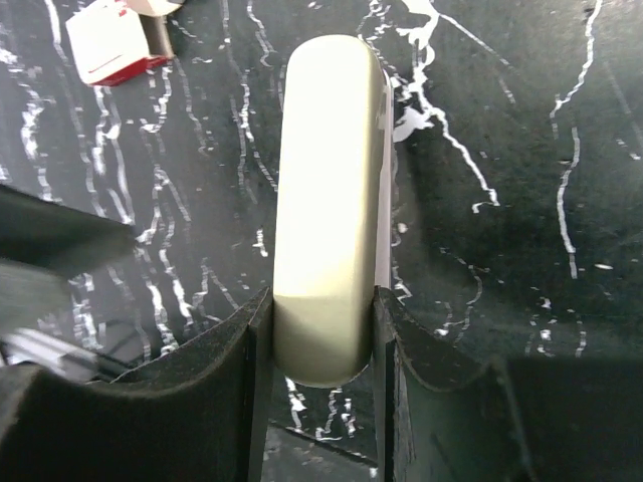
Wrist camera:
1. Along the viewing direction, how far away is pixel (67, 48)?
About 12.0 in.
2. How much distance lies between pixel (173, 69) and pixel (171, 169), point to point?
About 2.4 in.
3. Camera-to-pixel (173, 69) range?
About 9.8 in.
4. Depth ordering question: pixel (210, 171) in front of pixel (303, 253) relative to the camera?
No.
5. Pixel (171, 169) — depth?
About 11.0 in.
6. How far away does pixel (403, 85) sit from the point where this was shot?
About 6.8 in.
